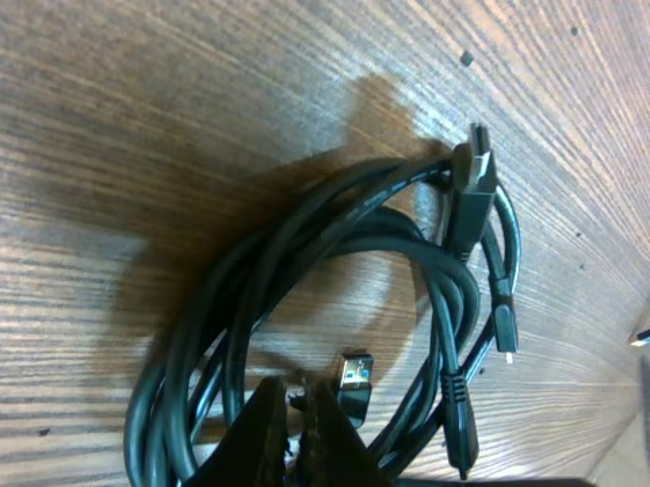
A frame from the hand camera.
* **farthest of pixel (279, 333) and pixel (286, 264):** pixel (279, 333)
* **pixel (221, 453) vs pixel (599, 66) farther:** pixel (599, 66)
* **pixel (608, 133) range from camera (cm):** 20.7
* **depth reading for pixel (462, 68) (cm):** 13.1
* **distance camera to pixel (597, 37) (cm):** 16.6
